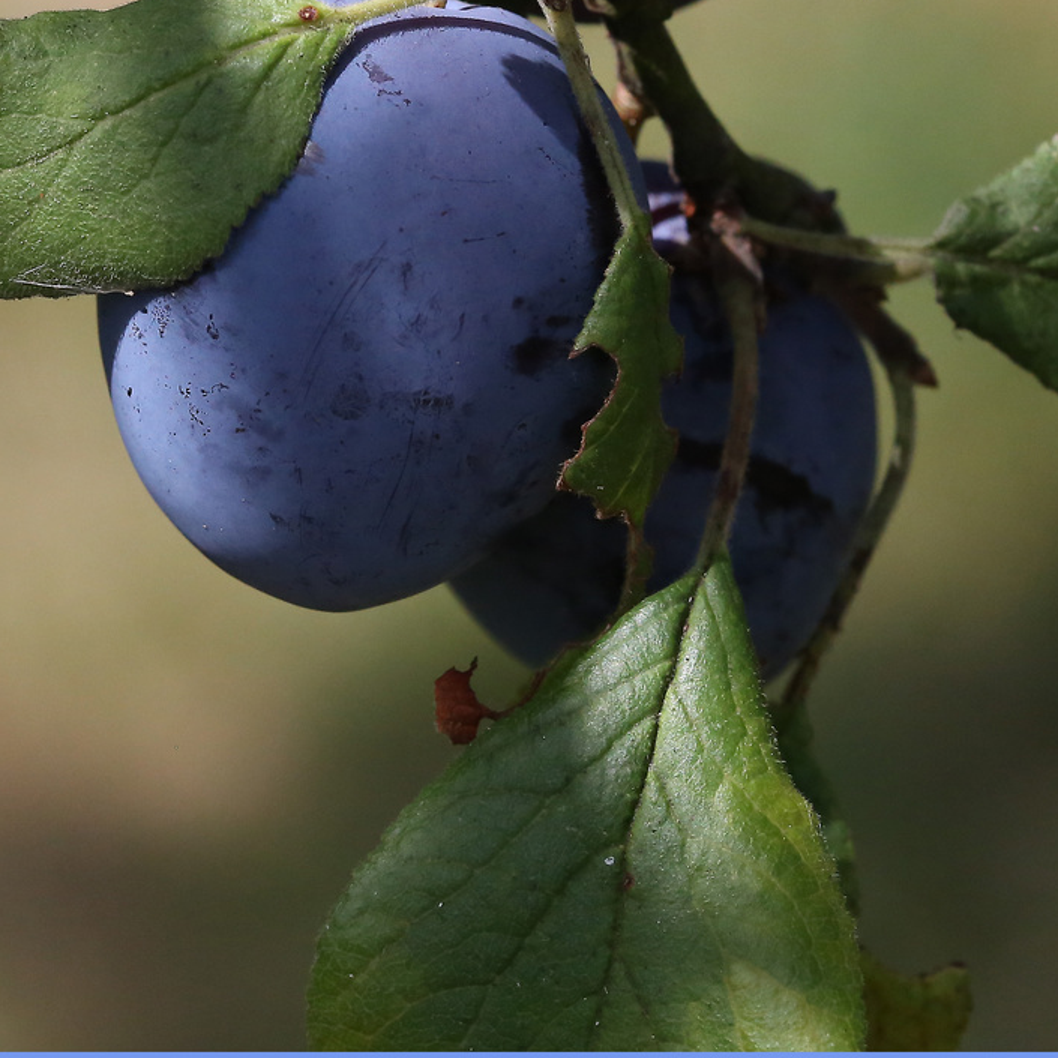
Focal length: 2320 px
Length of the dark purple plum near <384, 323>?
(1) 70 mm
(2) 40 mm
2
